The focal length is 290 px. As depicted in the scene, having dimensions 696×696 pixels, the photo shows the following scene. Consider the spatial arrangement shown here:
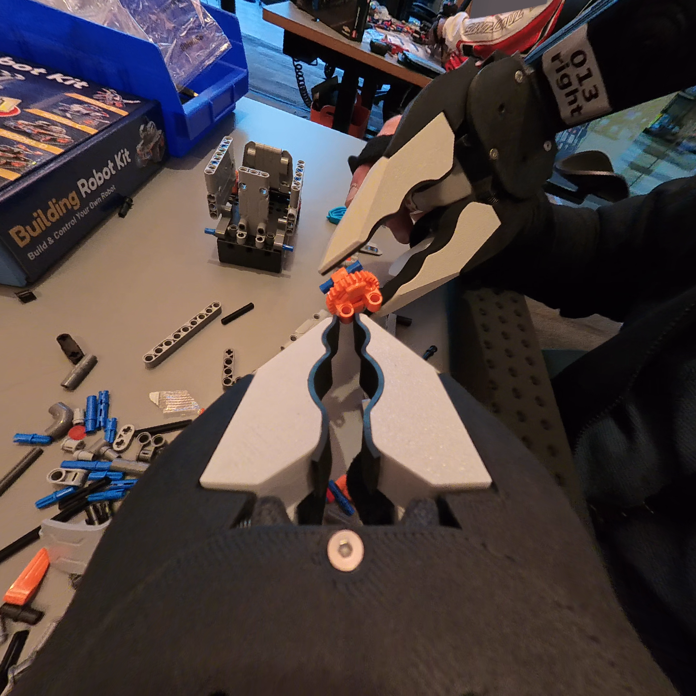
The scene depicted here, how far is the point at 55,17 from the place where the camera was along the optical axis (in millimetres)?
259

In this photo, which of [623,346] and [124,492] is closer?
[124,492]

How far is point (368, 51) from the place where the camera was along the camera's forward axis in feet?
3.834

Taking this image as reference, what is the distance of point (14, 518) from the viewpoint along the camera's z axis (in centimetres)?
14.6

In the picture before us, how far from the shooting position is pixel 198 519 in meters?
0.057

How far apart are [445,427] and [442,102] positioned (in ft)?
0.543

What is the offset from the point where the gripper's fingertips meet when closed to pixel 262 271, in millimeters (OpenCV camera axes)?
(-84, -59, 133)

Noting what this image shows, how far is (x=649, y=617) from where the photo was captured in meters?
0.185

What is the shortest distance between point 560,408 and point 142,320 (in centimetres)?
37.5

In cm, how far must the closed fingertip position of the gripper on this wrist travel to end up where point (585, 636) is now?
12.9

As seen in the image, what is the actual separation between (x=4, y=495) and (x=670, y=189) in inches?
22.42

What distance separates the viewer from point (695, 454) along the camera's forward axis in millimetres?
192

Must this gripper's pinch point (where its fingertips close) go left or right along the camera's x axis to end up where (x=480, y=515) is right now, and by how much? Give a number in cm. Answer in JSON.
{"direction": "right", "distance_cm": 2.6}

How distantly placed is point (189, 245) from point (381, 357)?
26.1cm

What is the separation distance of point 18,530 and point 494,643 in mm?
217

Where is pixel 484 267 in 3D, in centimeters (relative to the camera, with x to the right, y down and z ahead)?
(15.5, -9.1, 33.2)

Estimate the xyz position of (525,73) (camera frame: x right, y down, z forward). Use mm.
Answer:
(97, -150, 160)

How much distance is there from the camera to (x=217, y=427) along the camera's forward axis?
0.076 m

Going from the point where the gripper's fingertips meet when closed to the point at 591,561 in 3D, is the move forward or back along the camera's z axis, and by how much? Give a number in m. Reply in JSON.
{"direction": "back", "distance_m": 0.100}

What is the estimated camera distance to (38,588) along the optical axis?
13.6 cm

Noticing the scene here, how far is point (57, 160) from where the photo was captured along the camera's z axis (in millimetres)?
213

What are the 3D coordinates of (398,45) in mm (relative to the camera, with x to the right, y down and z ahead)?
(223, -1326, 1280)

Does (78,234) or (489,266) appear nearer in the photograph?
(78,234)

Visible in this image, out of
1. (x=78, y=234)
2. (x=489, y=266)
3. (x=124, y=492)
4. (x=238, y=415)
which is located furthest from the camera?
(x=489, y=266)

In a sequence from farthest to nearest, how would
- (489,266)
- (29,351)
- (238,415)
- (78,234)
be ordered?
(489,266) → (78,234) → (29,351) → (238,415)

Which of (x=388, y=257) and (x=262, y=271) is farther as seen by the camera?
(x=388, y=257)

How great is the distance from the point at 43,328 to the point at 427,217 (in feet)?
0.900
